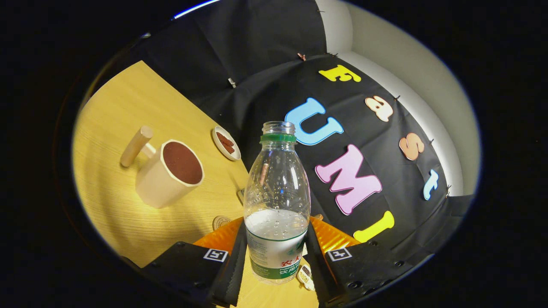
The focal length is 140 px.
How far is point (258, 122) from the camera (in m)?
0.923
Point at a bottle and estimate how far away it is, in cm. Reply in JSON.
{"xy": [277, 201], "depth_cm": 10.0}
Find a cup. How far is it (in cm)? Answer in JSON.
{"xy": [170, 173], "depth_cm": 13.3}
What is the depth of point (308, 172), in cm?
75.5
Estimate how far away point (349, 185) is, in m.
0.686
